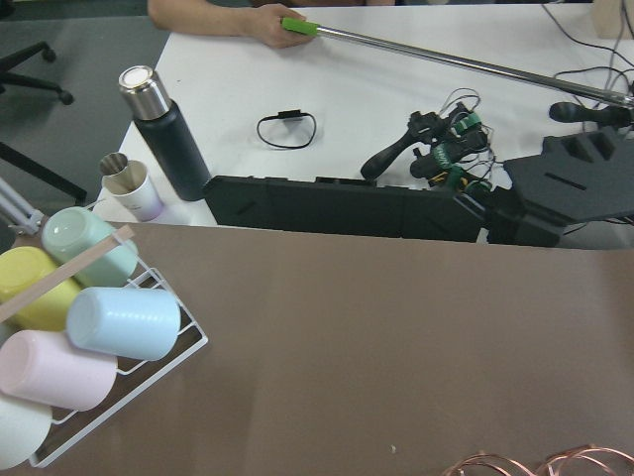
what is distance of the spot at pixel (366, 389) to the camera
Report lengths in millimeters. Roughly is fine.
525 mm
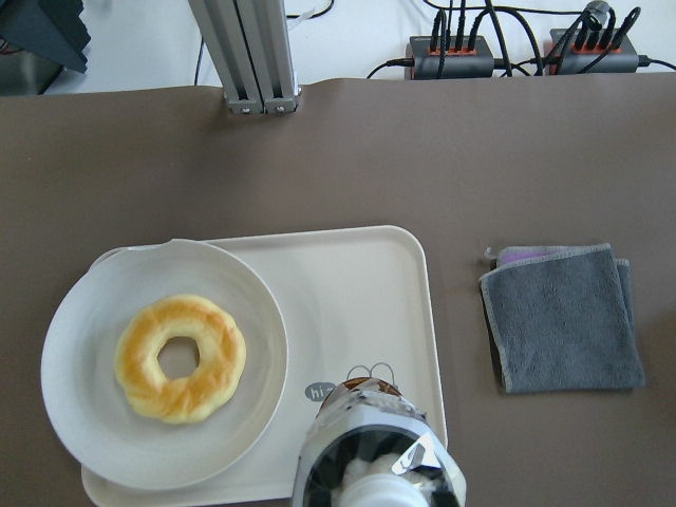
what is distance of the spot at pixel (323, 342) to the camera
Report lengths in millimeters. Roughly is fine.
439 mm
